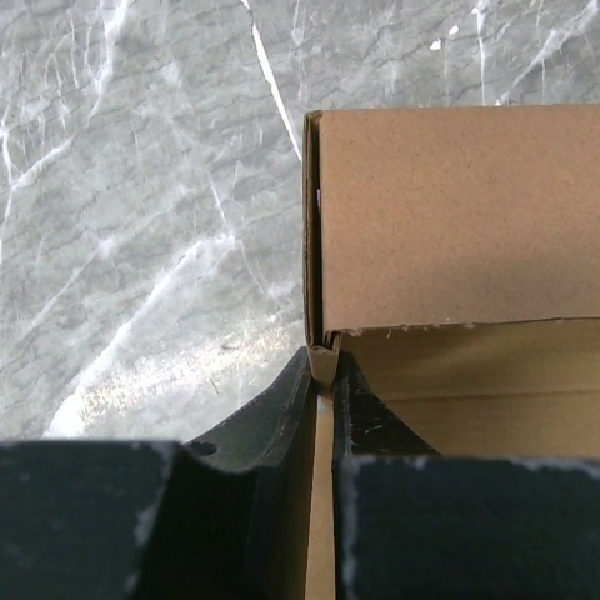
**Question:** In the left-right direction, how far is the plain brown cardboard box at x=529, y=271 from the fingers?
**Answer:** Right: 4.1 centimeters.

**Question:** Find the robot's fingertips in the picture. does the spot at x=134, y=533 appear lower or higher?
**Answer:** Lower.

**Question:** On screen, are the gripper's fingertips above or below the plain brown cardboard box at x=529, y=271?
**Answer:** Below.

